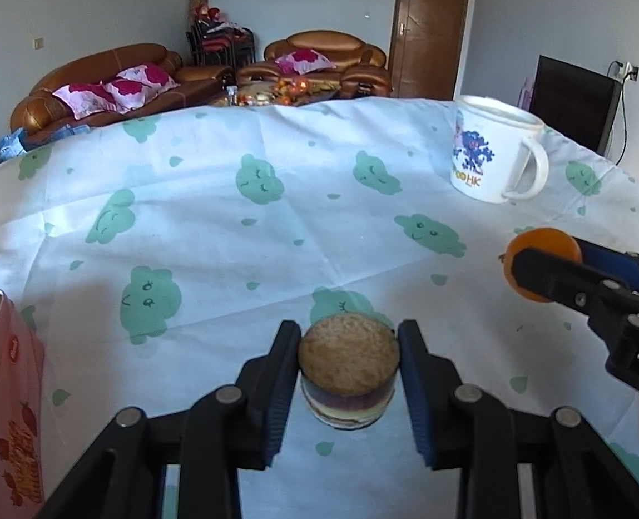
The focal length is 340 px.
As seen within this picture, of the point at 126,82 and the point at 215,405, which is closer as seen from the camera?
the point at 215,405

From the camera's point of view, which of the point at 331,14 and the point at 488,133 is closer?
the point at 488,133

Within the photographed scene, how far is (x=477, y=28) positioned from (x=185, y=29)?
355.7cm

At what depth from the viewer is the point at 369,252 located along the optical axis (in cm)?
24.7

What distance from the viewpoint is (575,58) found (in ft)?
4.25

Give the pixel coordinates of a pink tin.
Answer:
(8, 397)

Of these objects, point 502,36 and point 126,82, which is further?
point 502,36

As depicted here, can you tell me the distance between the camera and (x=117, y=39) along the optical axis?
7.623ft

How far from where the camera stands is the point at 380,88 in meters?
2.96

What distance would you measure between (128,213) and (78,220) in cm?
5.7

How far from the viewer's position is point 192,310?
0.20 metres

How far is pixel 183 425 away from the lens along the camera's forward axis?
0.07 meters

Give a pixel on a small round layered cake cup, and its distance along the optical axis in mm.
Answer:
(347, 367), 104 mm

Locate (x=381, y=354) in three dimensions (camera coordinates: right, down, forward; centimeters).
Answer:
(2.0, 3.1, 10.7)

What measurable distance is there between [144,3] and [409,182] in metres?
3.90

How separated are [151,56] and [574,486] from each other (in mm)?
3714

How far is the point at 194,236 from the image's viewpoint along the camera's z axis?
0.26m

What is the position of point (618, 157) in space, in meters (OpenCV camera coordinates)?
(1.275, -0.427, 0.984)

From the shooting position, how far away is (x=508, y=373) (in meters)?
0.16
